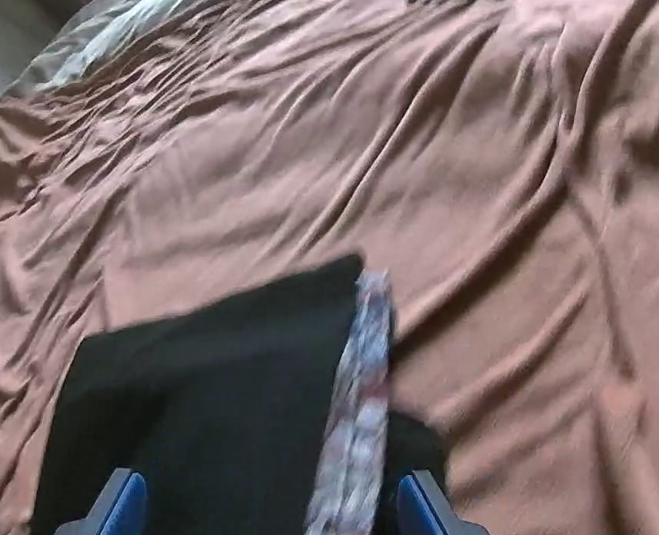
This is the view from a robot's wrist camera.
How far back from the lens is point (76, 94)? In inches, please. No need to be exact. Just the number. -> 31
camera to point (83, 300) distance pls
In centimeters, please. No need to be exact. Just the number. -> 38
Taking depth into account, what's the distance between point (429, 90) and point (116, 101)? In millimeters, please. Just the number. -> 545
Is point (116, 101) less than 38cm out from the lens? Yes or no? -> no
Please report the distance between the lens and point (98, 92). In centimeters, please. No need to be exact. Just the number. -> 76
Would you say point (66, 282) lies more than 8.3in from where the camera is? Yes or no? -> yes
